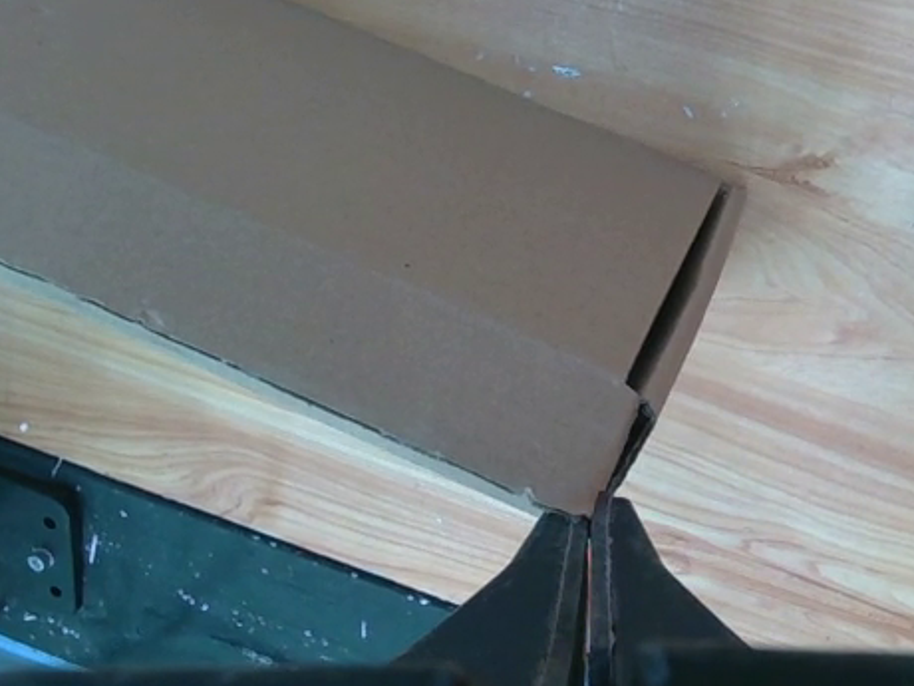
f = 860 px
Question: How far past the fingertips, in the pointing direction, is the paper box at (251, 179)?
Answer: 5.1 cm

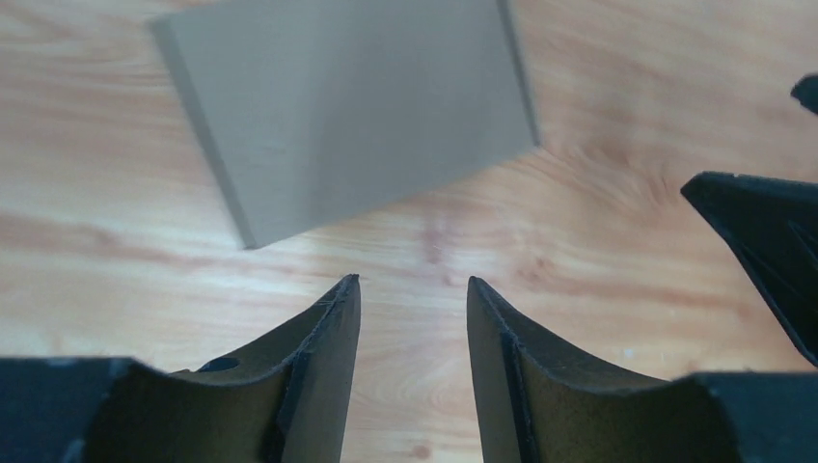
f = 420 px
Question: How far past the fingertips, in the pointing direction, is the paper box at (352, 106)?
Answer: 15.9 cm

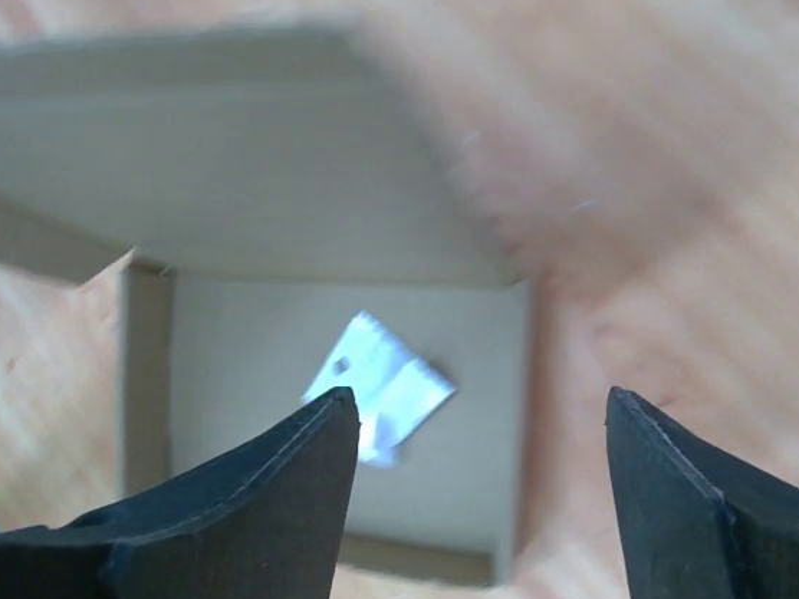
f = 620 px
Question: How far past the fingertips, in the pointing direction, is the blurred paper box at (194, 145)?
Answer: 6.5 cm

